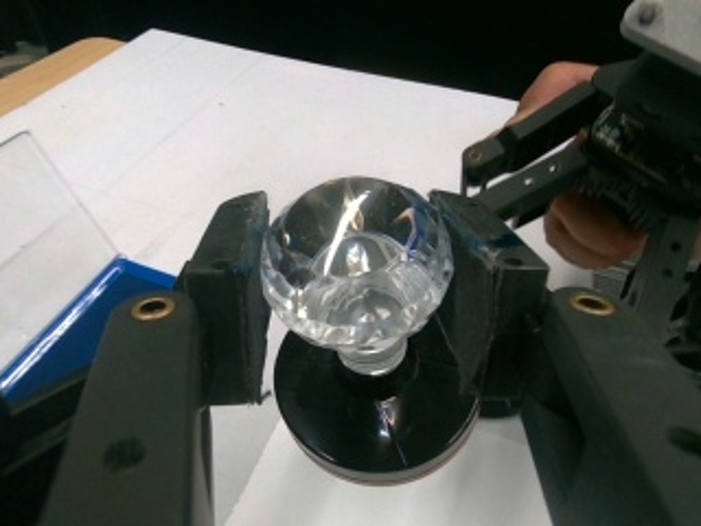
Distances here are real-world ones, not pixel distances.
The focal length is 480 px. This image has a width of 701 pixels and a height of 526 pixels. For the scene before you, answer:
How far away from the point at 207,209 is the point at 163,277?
0.08 meters

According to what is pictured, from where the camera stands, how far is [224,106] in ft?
1.45

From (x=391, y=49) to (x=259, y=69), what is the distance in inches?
14.10

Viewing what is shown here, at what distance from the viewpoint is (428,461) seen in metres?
0.10

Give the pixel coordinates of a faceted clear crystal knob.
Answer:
(358,257)

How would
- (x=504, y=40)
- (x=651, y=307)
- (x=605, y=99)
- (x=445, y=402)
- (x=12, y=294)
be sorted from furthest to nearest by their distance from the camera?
(x=504, y=40) > (x=12, y=294) > (x=605, y=99) > (x=651, y=307) > (x=445, y=402)

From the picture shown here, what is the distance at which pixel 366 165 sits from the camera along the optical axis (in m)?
0.39

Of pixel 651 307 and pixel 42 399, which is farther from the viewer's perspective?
pixel 651 307

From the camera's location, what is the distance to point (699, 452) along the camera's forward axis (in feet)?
0.18

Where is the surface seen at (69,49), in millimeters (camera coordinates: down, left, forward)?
(-254, 335, 544)

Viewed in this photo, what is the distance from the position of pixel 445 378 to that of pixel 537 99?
0.14m

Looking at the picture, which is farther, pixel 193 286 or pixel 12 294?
pixel 12 294

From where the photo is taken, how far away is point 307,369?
116 millimetres

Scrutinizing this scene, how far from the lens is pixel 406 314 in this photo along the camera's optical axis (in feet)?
0.28

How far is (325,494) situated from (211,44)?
1.650 feet

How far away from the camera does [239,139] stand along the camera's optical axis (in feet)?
1.33

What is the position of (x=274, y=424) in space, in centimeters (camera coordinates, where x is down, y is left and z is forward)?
(7.8, 3.7, 23.0)

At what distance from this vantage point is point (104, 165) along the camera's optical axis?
0.36 m
